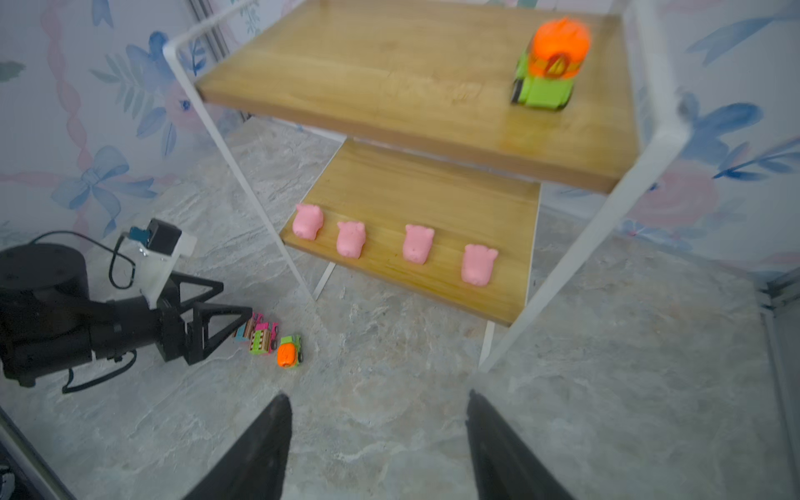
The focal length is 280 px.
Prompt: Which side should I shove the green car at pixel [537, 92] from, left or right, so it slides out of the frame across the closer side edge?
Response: left

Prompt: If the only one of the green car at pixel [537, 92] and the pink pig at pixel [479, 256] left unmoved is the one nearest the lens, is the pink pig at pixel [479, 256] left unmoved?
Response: no

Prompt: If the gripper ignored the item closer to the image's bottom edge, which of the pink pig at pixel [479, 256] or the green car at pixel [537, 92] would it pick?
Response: the green car

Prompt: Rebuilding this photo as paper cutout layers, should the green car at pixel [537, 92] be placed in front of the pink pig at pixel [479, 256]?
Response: yes

